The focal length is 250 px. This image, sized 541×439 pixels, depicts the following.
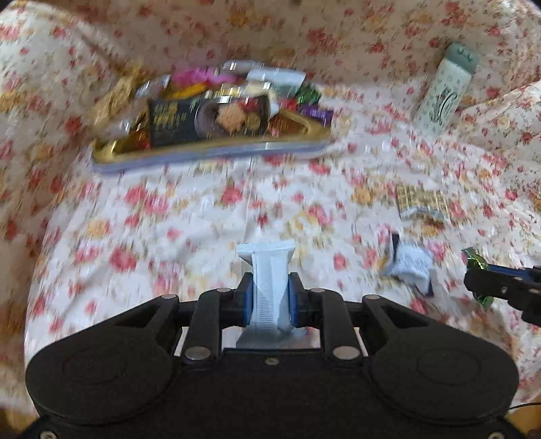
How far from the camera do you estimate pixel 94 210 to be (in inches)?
9.07

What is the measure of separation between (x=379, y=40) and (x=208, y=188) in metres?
0.361

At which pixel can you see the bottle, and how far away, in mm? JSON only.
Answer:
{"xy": [446, 87], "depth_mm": 314}

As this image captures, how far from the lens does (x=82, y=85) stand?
239mm

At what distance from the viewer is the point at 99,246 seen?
20.6 centimetres

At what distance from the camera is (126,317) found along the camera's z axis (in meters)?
0.073

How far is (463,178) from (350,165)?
0.205 meters

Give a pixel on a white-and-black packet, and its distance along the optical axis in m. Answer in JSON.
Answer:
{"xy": [409, 266], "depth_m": 0.199}

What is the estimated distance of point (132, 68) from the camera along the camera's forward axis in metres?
0.307

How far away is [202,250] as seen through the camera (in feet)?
0.713

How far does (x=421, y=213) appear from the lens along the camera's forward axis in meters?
0.249

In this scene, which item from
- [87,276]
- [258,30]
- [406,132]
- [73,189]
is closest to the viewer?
[87,276]

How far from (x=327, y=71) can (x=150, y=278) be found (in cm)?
42.2

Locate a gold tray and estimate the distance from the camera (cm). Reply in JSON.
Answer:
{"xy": [210, 148], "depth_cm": 25.6}

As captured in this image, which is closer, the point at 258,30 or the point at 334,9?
the point at 334,9

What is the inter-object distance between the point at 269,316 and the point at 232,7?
1.223ft

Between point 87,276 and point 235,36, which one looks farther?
point 235,36

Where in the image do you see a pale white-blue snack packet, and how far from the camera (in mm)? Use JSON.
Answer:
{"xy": [267, 270], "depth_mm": 149}

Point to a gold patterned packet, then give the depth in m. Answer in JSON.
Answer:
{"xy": [420, 202], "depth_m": 0.251}

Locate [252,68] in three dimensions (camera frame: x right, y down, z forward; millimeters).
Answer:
(-31, -222, 321)

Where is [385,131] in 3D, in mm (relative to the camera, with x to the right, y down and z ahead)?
(177, -138, 350)

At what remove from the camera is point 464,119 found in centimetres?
36.7

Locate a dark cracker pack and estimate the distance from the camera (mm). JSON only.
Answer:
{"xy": [206, 121], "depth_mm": 252}
